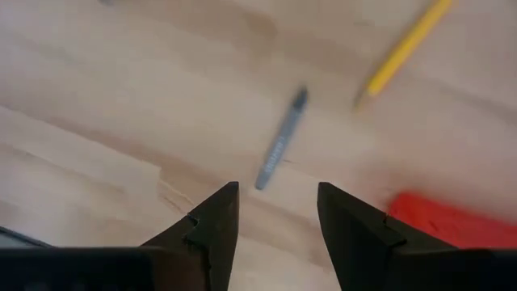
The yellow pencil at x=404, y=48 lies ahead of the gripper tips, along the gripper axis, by 0.055 m.
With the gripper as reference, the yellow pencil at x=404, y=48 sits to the right.
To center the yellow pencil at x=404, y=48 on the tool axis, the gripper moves 0.070 m to the right and 0.056 m up.
